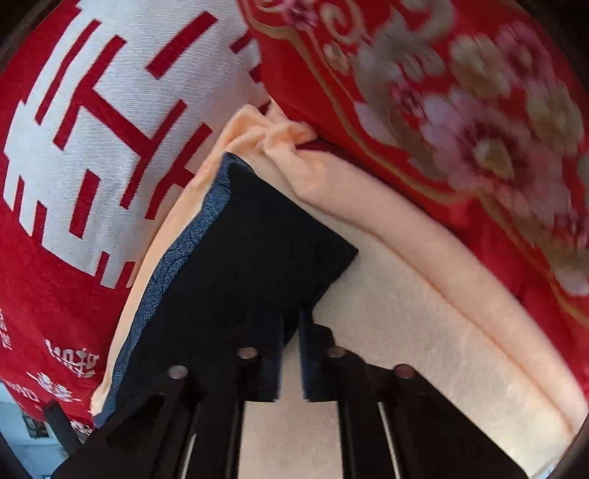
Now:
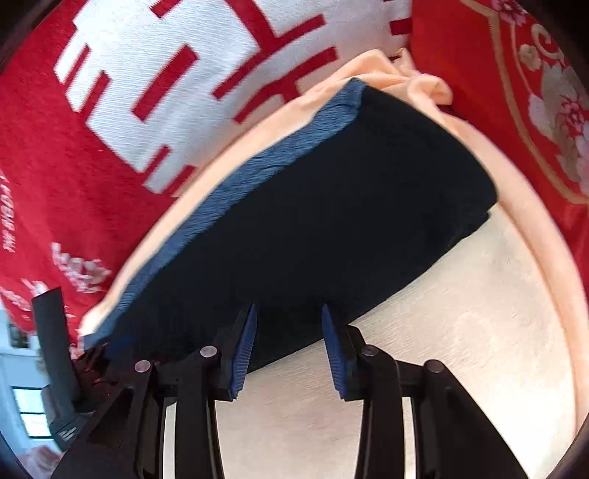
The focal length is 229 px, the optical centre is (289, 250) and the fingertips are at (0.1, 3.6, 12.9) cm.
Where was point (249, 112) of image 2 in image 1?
[156, 207]
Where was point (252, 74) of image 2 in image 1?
[143, 179]
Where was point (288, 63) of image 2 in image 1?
[169, 157]
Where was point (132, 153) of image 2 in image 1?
[82, 262]
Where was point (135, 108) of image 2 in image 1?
[71, 228]
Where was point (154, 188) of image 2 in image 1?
[108, 285]
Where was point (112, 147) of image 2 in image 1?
[66, 261]
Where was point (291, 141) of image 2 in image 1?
[189, 231]
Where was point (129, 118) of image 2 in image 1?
[69, 237]
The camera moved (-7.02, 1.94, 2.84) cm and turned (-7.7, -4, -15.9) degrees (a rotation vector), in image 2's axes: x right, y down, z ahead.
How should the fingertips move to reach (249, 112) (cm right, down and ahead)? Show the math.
Match in image 1: (156, 207)
Lens distortion: too large to triangulate
Depth ≈ 18.3 cm
Right of the camera ≈ -3.8 cm
Down from the camera ≈ -12.9 cm
Offset = (right, down, depth) − fingertips = (-3.8, -12.9, 18.3) − (0.1, 3.6, 12.9) = (-3.9, -16.5, 5.4) cm
Between the fingers? no
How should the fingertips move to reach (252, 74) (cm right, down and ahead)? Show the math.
Match in image 1: (143, 179)
Lens distortion: too large to triangulate
Depth ≈ 15.2 cm
Right of the camera ≈ -3.2 cm
Down from the camera ≈ -15.1 cm
Offset = (right, down, depth) − fingertips = (-3.2, -15.1, 15.2) − (0.1, 3.6, 12.9) = (-3.3, -18.7, 2.3) cm
Between the fingers? no
